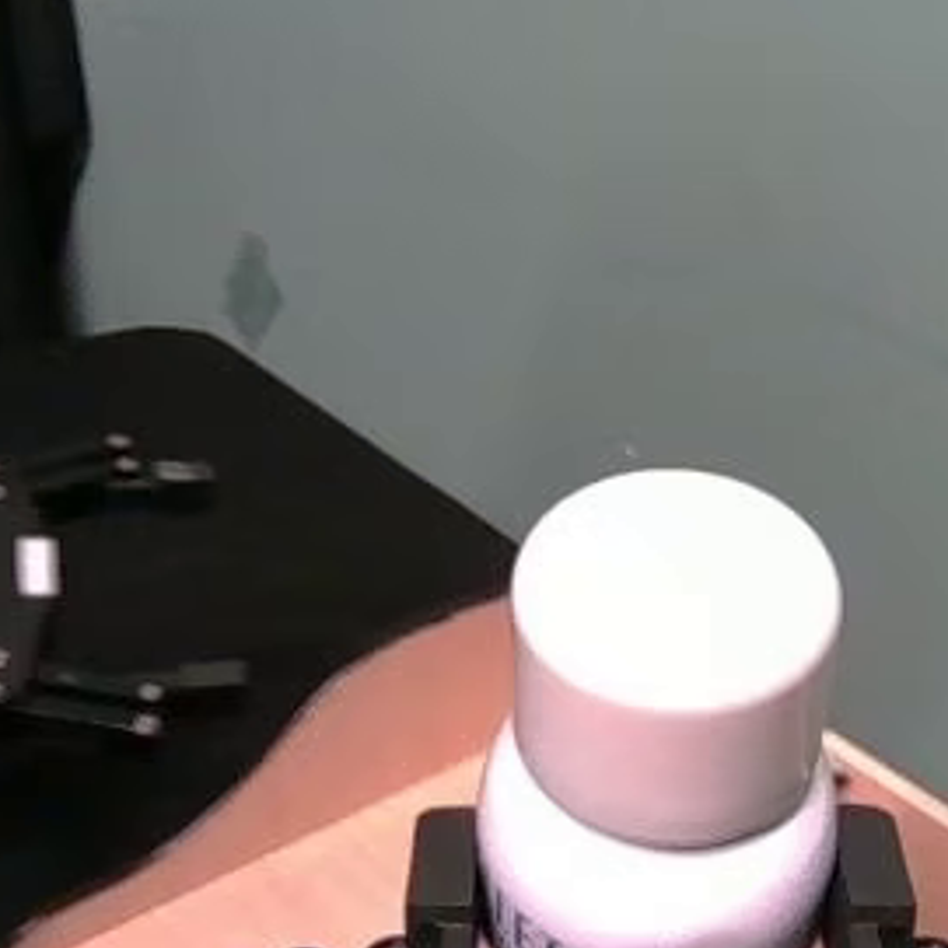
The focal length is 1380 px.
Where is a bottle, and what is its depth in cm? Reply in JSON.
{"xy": [655, 830], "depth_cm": 13.6}
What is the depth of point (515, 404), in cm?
69.0
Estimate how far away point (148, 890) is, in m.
0.35
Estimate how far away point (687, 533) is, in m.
0.14
